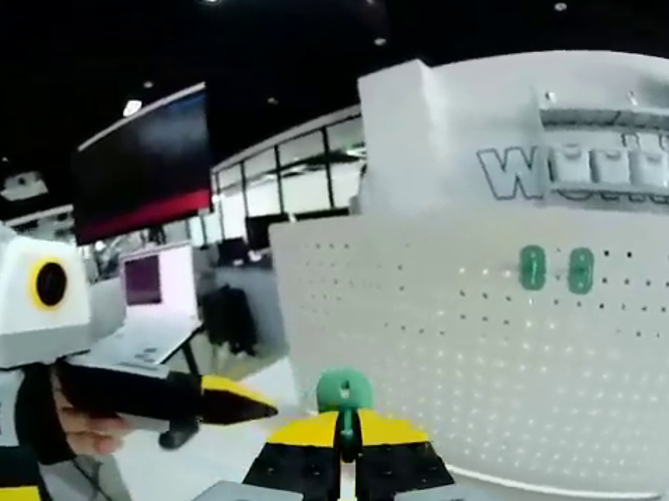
Give me the range from the camera to the small green hook assembly seen at 344,392.
1: 0.05 m 2: 0.12 m
-> 2
How much deeper does pixel 521,150 sit in the image than the plate seen at 524,375?
1: 1.11 m 2: 1.87 m 3: 3.15 m
-> 2
Give the 3D distance separating the small green hook assembly seen at 344,392 and the plate seen at 524,375.
1: 0.52 m 2: 0.26 m 3: 0.18 m 4: 0.36 m
-> 2
Compare pixel 385,191 with pixel 377,18: which one is closer to the camera?
1: pixel 385,191 2: pixel 377,18
-> 2
